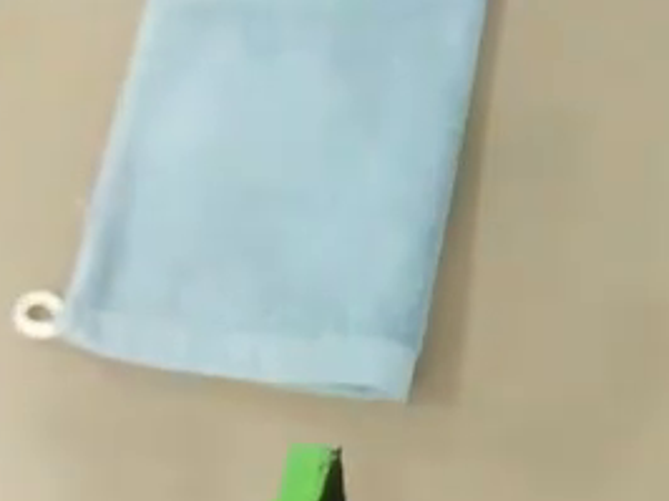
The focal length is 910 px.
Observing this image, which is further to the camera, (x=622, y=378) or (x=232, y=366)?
(x=232, y=366)

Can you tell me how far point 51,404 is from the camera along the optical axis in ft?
1.362

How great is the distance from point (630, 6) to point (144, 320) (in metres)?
0.267

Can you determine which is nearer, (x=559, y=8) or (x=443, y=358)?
(x=443, y=358)

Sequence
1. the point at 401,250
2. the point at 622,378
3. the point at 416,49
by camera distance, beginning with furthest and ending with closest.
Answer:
1. the point at 416,49
2. the point at 401,250
3. the point at 622,378

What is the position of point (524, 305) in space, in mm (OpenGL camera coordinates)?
(79, -23, -375)

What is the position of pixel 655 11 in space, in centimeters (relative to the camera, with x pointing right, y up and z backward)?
(14.7, 11.3, -39.8)

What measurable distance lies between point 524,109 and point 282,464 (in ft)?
0.616

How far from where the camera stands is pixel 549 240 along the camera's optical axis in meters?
0.380

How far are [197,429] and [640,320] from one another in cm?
19.5

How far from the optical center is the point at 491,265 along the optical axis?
383 millimetres

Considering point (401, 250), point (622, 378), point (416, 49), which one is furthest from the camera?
point (416, 49)

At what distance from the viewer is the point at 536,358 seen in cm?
36.8

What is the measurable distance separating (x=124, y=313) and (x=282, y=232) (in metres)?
0.083

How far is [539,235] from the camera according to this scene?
0.382 meters

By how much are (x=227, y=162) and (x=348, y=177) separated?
5.9 cm

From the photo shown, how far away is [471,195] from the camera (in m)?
0.394

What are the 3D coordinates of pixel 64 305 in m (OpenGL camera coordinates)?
(-0.130, -0.026, -0.427)

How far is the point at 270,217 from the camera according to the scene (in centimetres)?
41.2

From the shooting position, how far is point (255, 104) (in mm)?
430

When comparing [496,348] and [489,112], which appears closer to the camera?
[496,348]

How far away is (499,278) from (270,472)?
12.7 cm

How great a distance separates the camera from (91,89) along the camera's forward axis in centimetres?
45.9
